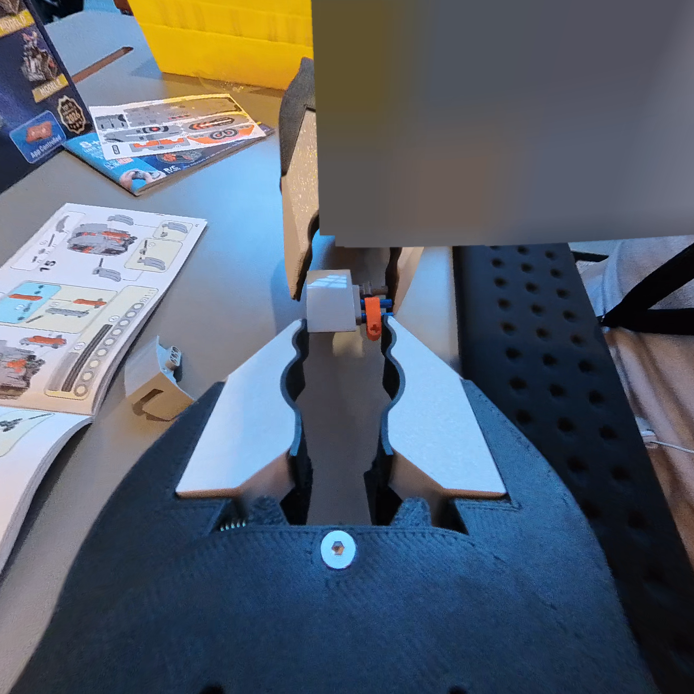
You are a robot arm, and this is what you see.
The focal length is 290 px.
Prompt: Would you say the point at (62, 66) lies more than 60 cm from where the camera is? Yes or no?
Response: no

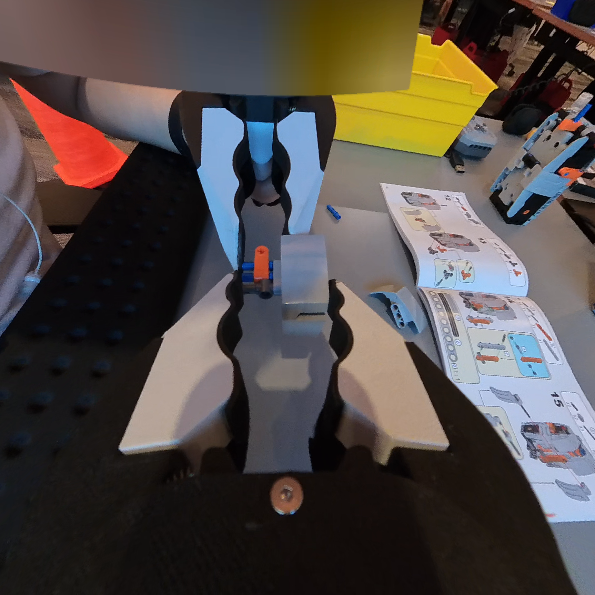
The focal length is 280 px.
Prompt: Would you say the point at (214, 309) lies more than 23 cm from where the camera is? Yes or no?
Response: no

